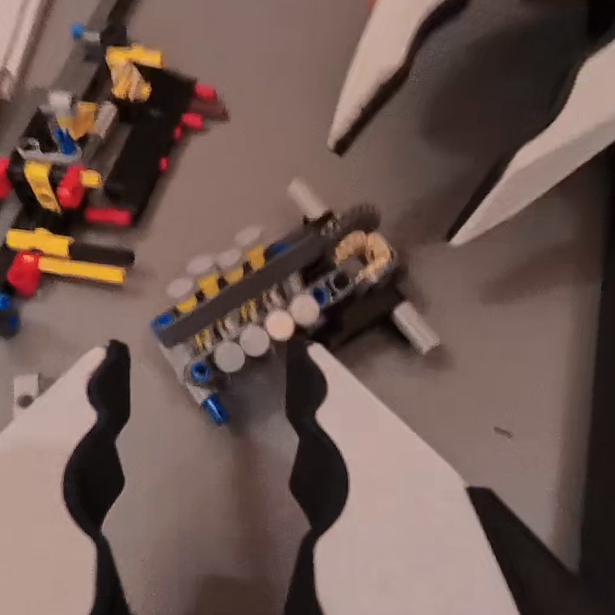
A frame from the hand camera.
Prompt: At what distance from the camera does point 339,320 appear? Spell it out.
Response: One hundred ninety-six millimetres

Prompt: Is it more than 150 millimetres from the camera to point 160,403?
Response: Yep

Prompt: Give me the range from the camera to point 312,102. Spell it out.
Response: Two hundred seventy millimetres

